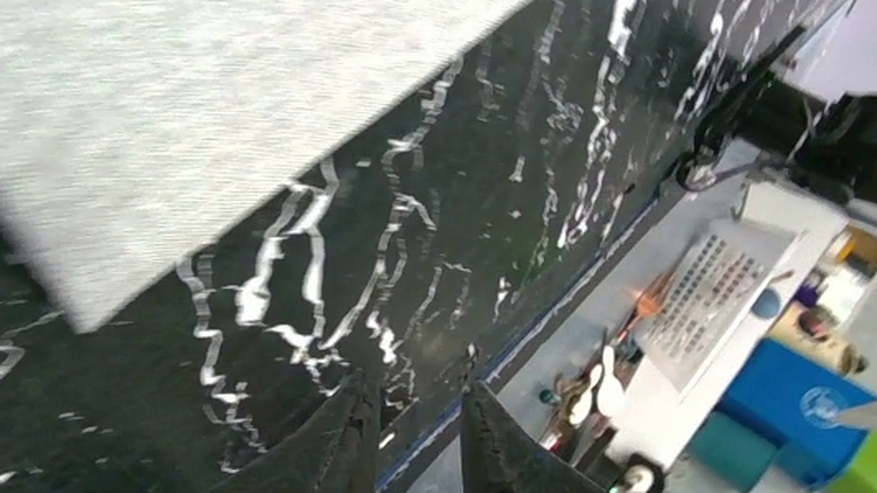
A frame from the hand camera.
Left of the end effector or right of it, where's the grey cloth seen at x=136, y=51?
left

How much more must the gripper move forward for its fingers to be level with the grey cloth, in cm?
~4.9 cm

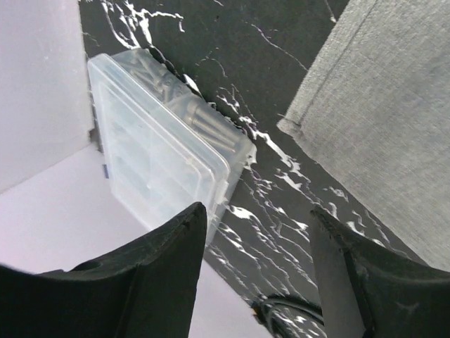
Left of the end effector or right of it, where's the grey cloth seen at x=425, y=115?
right

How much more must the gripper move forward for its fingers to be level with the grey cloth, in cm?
~2.5 cm

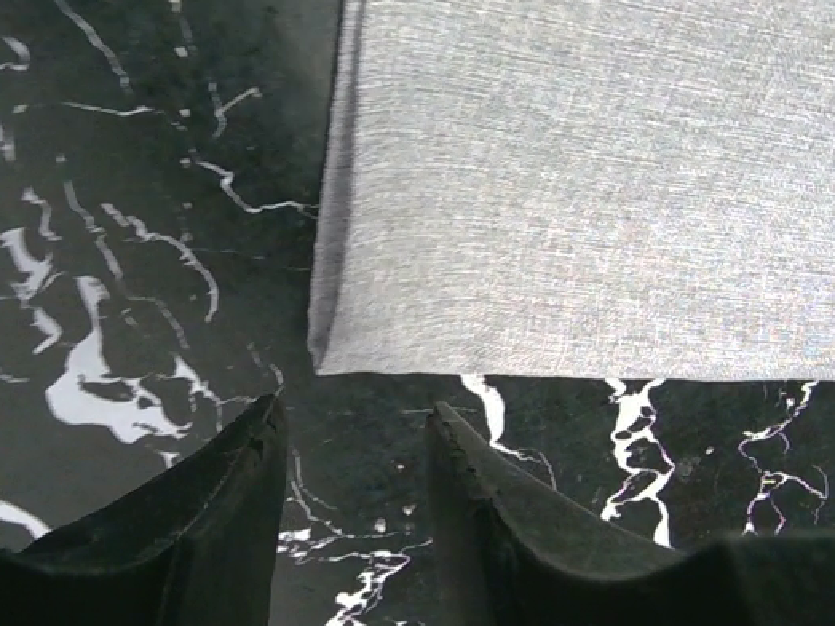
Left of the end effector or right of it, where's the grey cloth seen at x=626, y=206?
right

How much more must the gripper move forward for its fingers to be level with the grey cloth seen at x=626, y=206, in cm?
~5.9 cm

